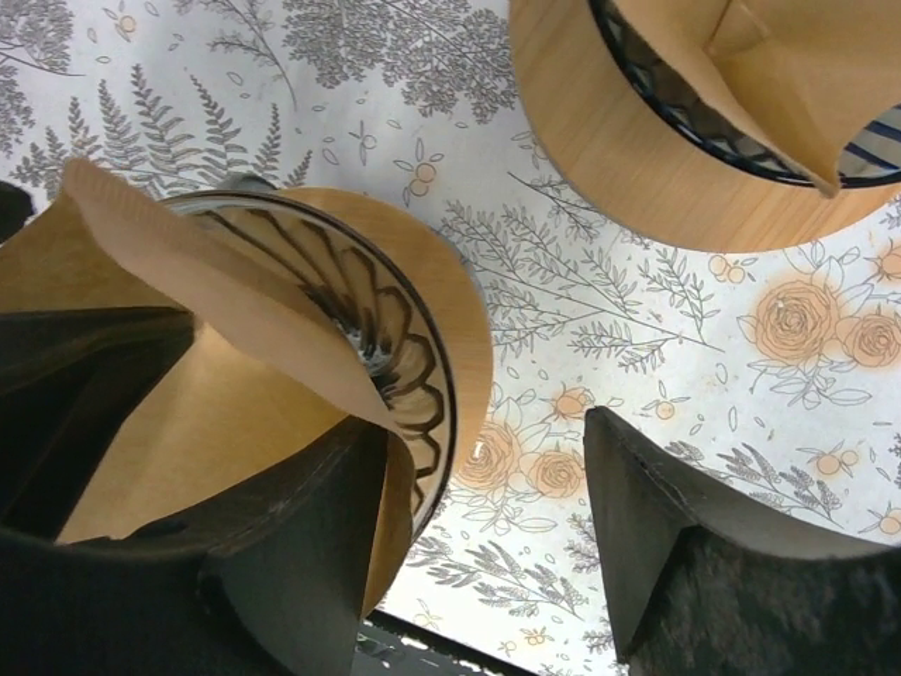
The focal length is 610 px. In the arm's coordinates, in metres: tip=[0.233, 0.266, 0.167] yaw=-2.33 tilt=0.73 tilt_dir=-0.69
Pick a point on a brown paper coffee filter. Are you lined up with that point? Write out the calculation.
Brown paper coffee filter: at (803, 66)
Where the gripper would land if lowered straight down: (497, 374)
Gap right in the picture ≈ 0.066 m
Gap up in the picture ≈ 0.078 m
Picture right, in the arm's axes = (cos(yaw), sin(yaw)) = (cos(-2.33), sin(-2.33)) = (-0.688, -0.725)
Picture up, in the arm's axes = (-sin(yaw), cos(yaw)) = (0.725, -0.688)
Move = gap right × picture right + gap up × picture up = 0.066 × (-0.688, -0.725) + 0.078 × (0.725, -0.688) = (0.011, -0.102) m
New position = tip + move = (0.233, 0.266) + (0.011, -0.102) = (0.244, 0.164) m
Distance to move = √(0.011² + (-0.102)²) = 0.103 m
Lined up (within 0.02 m)? 0.103 ≥ 0.02, so no
